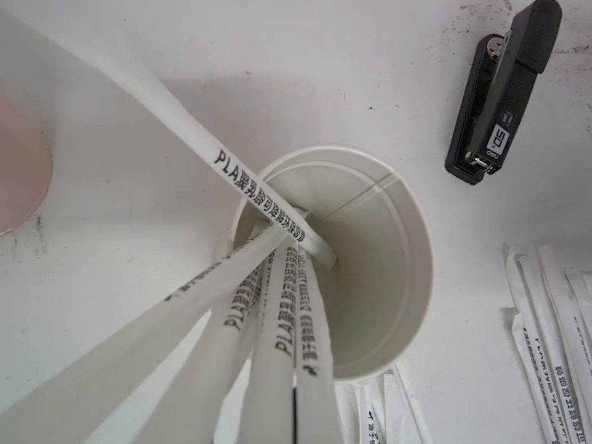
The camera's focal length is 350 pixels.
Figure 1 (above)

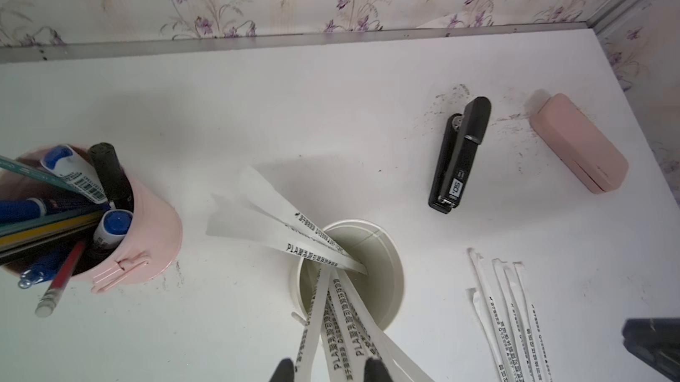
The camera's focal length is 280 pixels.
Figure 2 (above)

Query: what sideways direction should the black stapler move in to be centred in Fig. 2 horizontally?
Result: left
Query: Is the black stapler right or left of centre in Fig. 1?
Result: right
